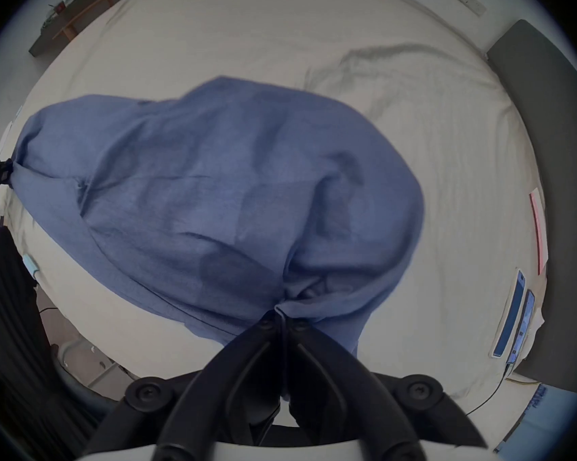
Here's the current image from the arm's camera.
Is pixel 428,285 or pixel 214,377 the nearer one? Format: JSON Answer: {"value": "pixel 214,377"}
In three-dimensional space, how far apart are pixel 335,346 and pixel 452,219? Report lengths in inches. Roughly is fine. Format: JSON Answer: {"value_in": 7}
is the camera less than 6 inches away from pixel 335,346
Format: JSON Answer: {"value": true}
Between pixel 214,377 and pixel 450,227, what's the distance? Report lengths in inches. Roughly is fine. Format: JSON Answer: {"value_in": 9}
Tell me the distance from the camera to pixel 452,219. Report lengths in inches. Roughly is fine. Format: JSON Answer: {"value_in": 6}
